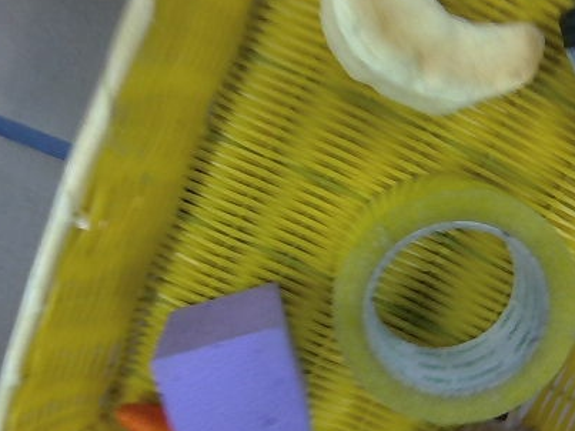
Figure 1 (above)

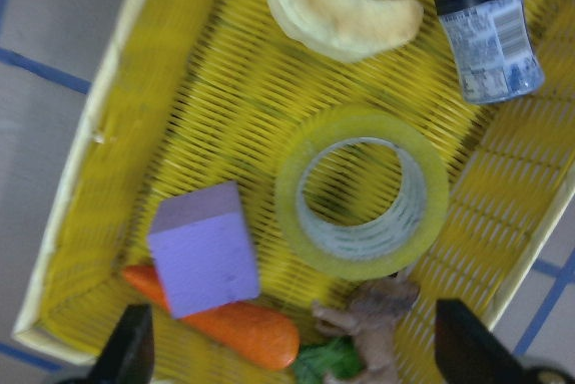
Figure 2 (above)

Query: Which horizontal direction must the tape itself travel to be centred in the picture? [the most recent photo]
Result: left
